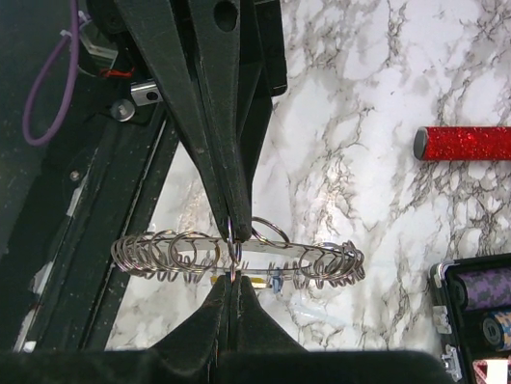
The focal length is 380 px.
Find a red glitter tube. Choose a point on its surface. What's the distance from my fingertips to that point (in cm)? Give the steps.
Where the fingertips would meet: pixel (234, 283), depth ≈ 14.9 cm
Red glitter tube: pixel (437, 144), depth ≈ 42.4 cm
Ahead = object depth - fingertip depth = 42.4 - 14.9 = 27.5 cm
Right of the fingertips ≈ 21.7 cm
Down from the fingertips ≈ -12.0 cm
Total distance = √(ahead² + right² + down²) = √(27.5² + 21.7² + (-12.0)²) = 37.0 cm
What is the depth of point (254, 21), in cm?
15.4
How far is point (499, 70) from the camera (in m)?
0.481
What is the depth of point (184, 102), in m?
0.137
